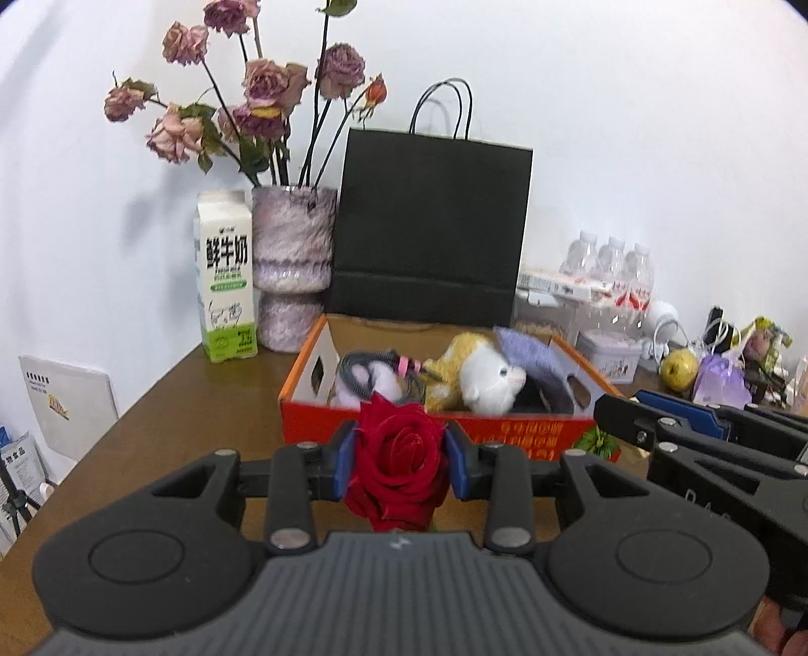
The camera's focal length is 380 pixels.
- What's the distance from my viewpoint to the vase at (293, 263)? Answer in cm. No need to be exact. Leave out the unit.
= 48
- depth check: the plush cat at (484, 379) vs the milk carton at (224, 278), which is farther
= milk carton
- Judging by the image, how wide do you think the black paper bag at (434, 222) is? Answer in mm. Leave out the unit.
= 253
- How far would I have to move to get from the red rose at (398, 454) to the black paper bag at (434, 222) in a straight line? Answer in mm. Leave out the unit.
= 402
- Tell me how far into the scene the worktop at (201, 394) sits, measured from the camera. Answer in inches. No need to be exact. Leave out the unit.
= 16
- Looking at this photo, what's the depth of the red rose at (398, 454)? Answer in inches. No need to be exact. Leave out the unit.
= 5
